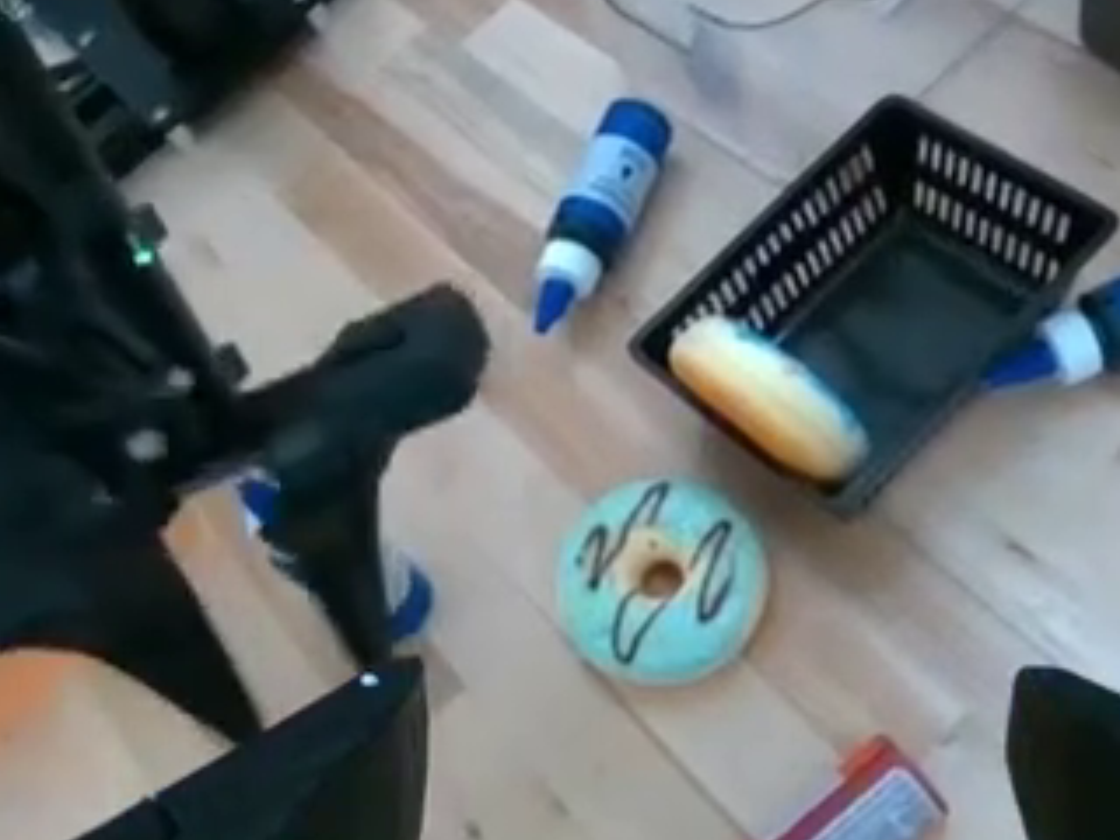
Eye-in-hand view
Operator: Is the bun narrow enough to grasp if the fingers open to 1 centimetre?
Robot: No.
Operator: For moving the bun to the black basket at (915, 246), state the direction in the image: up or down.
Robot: Up.
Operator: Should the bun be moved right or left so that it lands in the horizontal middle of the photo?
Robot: Left.
